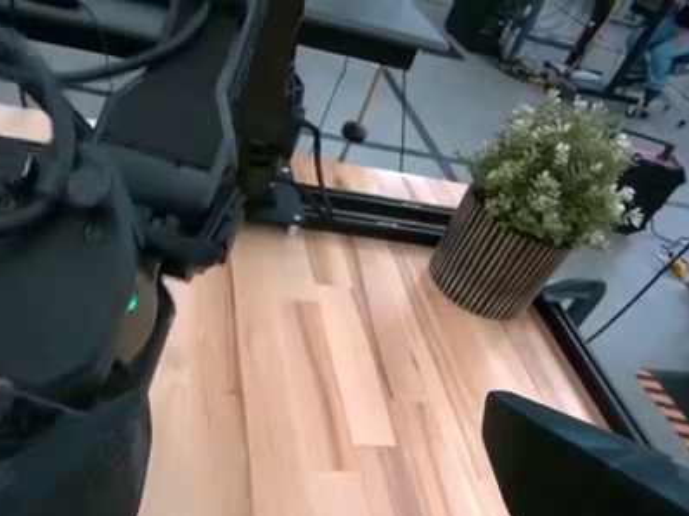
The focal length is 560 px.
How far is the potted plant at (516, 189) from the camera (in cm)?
58.9
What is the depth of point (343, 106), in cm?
285.9
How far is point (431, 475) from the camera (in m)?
0.483
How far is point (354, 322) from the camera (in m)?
0.599
